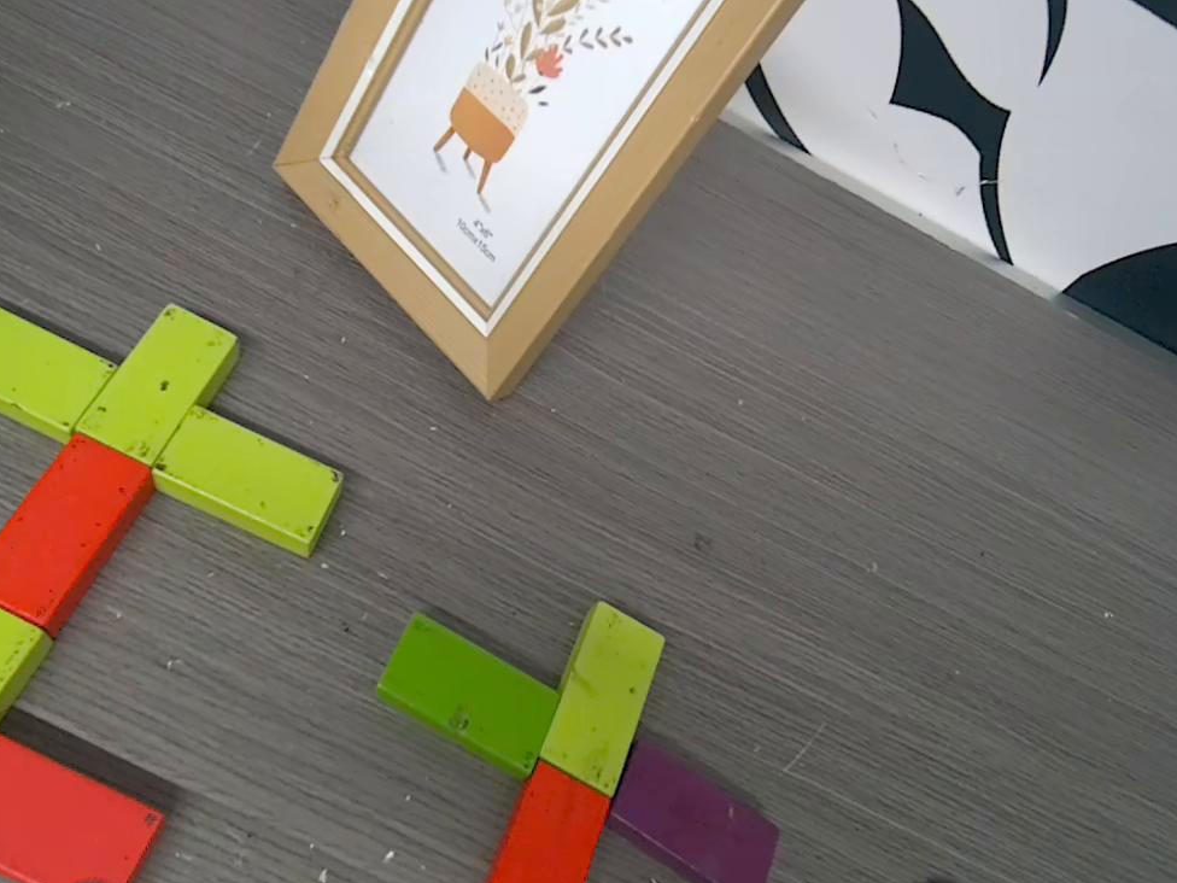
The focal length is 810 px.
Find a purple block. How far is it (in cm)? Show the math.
Pixel: (679, 817)
Edge pixels: (621, 778), (769, 875)
Apparent span = sqrt((769 - 621)^2 + (875 - 778)^2) = 177 px
True span ≈ 6.0 cm
Distance = focal length * true span / apparent span = 810 * 6.0 / 177 = 27.5 cm
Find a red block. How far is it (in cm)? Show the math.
Pixel: (35, 569)
Edge pixels: (21, 504), (105, 560)
Apparent span = sqrt((105 - 21)^2 + (560 - 504)^2) = 101 px
True span ≈ 3.3 cm
Distance = focal length * true span / apparent span = 810 * 3.3 / 101 = 26.5 cm
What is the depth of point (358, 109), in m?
0.33
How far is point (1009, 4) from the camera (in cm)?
41.2
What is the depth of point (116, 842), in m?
0.23
